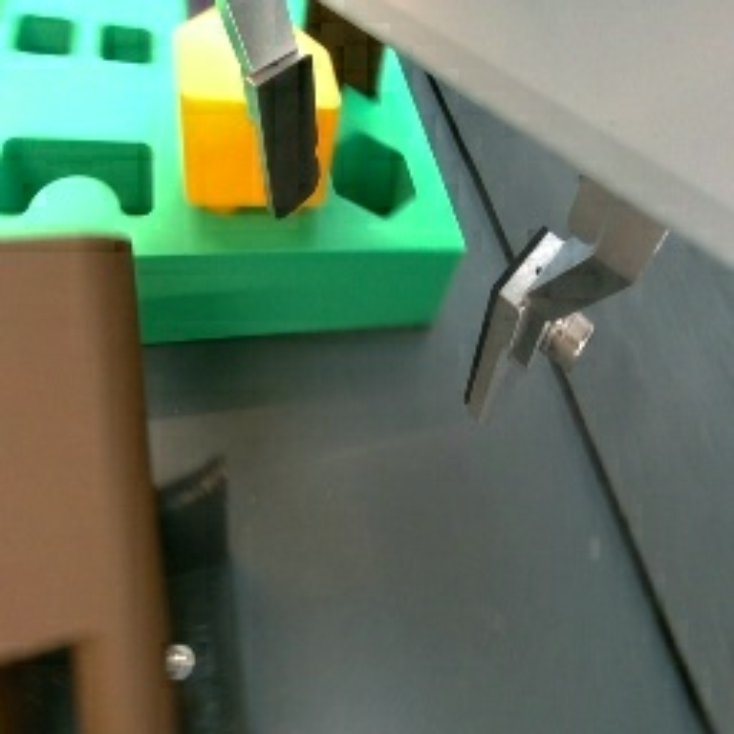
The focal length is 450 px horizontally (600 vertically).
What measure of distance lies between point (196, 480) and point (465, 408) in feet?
0.541

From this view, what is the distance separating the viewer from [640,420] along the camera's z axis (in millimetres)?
248

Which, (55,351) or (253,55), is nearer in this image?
(55,351)

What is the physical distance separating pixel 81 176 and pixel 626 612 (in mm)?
321

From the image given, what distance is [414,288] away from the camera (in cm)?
25.1

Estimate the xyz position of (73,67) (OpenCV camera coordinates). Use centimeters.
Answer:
(-14.6, -11.5, 22.7)

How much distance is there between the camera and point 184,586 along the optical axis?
0.179 m

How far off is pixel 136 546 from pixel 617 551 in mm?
239

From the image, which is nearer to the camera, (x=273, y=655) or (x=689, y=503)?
(x=273, y=655)

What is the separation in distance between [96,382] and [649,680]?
258 mm

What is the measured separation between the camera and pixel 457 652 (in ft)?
0.658

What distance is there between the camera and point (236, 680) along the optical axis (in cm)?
17.0

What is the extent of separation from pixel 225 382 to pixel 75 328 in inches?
4.74

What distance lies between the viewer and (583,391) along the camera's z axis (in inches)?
10.55

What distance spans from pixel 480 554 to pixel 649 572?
92 millimetres

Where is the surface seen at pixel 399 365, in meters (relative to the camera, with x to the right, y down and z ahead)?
(0.024, -0.001, 0.260)

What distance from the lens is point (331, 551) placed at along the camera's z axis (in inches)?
8.11

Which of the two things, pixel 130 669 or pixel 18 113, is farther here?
pixel 18 113

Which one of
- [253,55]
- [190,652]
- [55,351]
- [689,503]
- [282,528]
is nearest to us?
[55,351]

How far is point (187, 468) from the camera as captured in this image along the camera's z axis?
0.206m

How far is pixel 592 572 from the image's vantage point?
23.3 centimetres

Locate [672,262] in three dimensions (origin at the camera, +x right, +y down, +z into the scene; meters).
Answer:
(0.181, -0.045, 0.256)

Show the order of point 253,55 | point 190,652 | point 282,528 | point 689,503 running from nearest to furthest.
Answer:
point 253,55 → point 190,652 → point 282,528 → point 689,503
